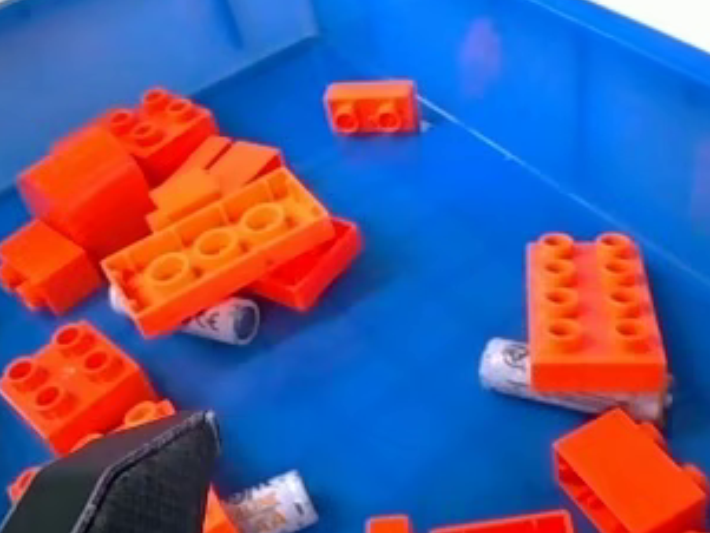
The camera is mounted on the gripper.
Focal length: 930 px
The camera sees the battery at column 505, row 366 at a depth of 0.229 meters.
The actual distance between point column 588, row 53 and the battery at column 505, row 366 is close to 0.085 meters.
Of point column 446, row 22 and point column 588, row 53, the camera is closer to point column 588, row 53.
